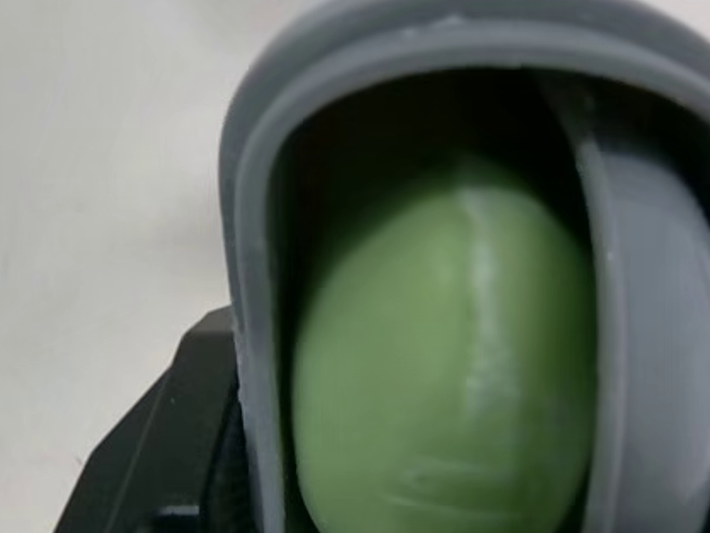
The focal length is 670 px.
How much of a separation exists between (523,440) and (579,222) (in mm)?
19

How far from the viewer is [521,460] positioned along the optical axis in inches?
2.15

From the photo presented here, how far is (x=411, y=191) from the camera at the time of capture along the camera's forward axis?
2.23 inches

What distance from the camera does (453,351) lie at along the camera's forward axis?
54 millimetres

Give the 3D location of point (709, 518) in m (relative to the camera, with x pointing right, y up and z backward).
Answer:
(0.033, -0.023, -0.061)

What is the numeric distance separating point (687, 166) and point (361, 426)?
0.121 ft

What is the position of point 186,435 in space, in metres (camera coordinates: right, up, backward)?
(-0.016, -0.015, -0.061)

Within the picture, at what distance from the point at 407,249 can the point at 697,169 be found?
28 millimetres

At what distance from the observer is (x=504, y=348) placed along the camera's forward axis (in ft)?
0.175

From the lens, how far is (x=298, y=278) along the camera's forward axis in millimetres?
60

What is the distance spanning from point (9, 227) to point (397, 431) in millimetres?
119

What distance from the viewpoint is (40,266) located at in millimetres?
142

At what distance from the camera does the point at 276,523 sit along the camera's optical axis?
0.216 ft

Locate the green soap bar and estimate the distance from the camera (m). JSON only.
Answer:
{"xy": [443, 397], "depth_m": 0.054}

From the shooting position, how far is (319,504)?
0.203 feet
